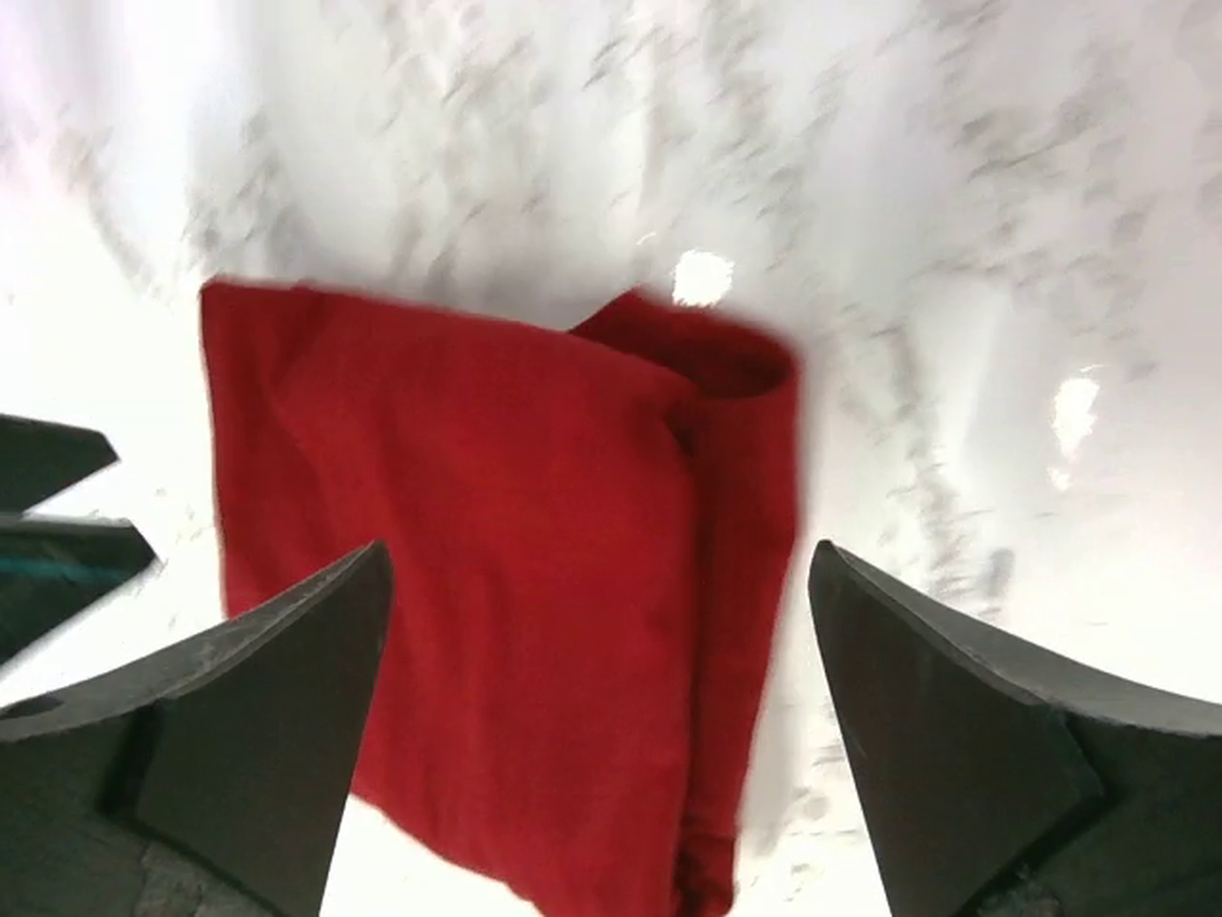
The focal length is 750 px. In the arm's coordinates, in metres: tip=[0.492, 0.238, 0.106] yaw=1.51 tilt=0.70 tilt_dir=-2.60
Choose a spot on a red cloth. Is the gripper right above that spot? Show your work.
Red cloth: at (579, 501)
Where the gripper would land: (704, 469)
Gap right in the picture ≈ -0.033 m
Gap up in the picture ≈ -0.011 m
Picture right, in the arm's axes = (cos(yaw), sin(yaw)) = (cos(1.51), sin(1.51)) = (0.061, 0.998)
Picture up, in the arm's axes = (-sin(yaw), cos(yaw)) = (-0.998, 0.061)
Move = gap right × picture right + gap up × picture up = -0.033 × (0.061, 0.998) + (-0.011) × (-0.998, 0.061) = (0.009, -0.034) m
Target = tip + move = (0.492, 0.238) + (0.009, -0.034) = (0.501, 0.204) m
Length of the move = √(0.009² + (-0.034)²) = 0.035 m
Lined up (within 0.02 m)? 0.035 ≥ 0.02, so no
